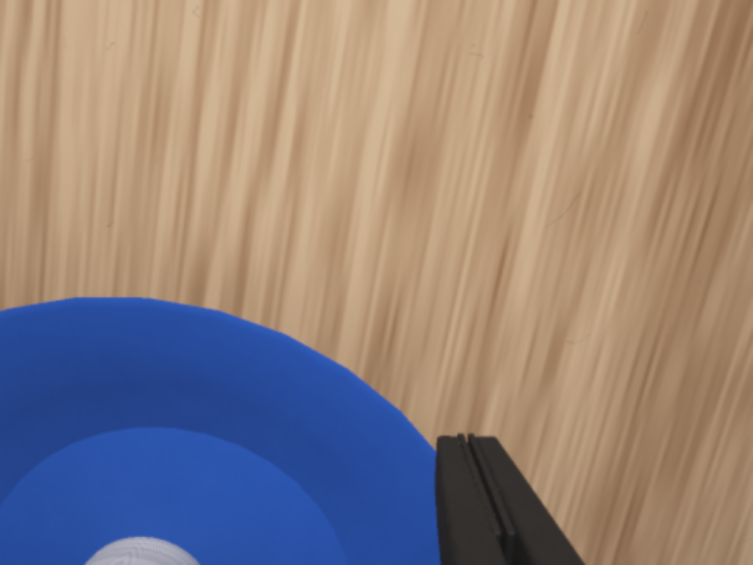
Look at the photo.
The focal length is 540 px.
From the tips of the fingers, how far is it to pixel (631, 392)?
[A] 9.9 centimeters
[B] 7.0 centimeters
A
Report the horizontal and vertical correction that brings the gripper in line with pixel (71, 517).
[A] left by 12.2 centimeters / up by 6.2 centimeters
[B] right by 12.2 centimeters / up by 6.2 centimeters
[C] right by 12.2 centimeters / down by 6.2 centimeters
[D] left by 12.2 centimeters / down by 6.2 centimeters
D
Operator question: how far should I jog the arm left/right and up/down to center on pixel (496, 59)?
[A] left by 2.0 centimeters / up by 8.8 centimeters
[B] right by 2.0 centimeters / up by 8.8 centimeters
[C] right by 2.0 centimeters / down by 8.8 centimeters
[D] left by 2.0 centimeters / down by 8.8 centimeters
B
